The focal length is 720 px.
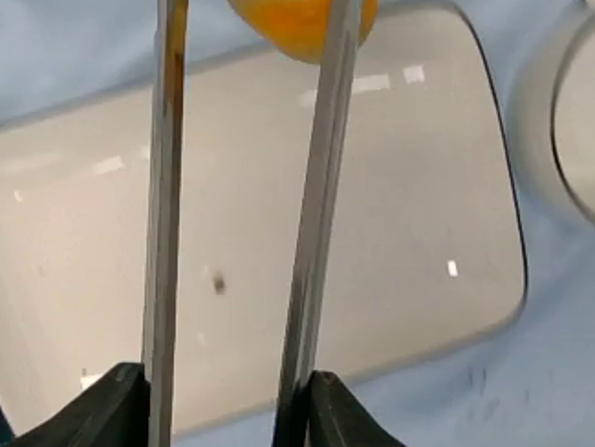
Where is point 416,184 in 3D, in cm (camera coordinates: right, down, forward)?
(5.4, -1.7, 33.9)

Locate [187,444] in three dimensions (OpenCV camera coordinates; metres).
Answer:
(-0.055, 0.110, 0.346)

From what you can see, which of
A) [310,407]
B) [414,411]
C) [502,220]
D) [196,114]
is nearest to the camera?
[310,407]

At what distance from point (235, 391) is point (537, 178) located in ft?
0.555

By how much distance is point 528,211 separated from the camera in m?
0.357

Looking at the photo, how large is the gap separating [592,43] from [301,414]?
10.60 inches

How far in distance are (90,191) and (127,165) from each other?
0.020m

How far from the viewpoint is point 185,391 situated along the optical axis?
0.331 metres

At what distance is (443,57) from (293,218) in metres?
0.096

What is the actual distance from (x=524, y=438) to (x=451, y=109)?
0.580 ft

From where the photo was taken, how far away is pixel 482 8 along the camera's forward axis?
13.62 inches

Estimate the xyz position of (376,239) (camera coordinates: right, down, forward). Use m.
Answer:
(0.036, 0.008, 0.341)

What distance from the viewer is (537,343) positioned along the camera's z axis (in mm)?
372

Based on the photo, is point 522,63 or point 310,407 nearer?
point 310,407

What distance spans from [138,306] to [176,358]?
31mm

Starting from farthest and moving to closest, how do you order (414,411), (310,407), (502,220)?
(414,411), (502,220), (310,407)

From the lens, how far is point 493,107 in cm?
33.1

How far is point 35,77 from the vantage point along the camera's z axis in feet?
1.047

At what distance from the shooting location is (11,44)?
31.6cm

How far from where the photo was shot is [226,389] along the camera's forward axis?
13.08 inches

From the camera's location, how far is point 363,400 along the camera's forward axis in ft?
1.173

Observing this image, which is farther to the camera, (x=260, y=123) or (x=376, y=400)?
(x=376, y=400)

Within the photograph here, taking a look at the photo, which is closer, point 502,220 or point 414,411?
point 502,220
